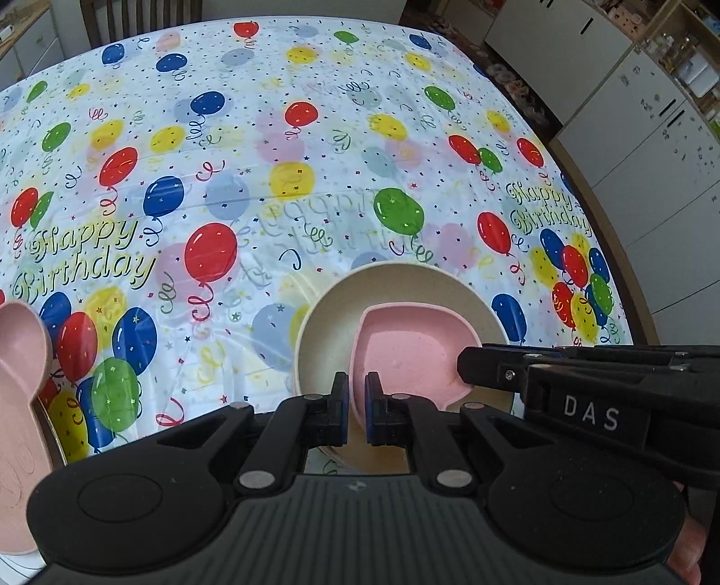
How far does the camera sit from the surface at 132,210? Roughly is fine. Use a full sentence. From the viewpoint of this photo, the surface at 132,210 is 24 centimetres away.
Measure the surface at 132,210 to the surface at 411,38, straight line. Roughly is fine. Use a full sentence. From the surface at 132,210 to the surface at 411,38 it is 52 centimetres.
How far does the camera sit from the surface at 245,384? Roughly is fine. Use a full sentence. From the lens, the surface at 245,384 is about 22 centimetres away.
From the camera, how far is the surface at 623,460? Roughly is fine. Use a full sentence. In camera coordinates, the surface at 623,460 has a depth of 5 centimetres.
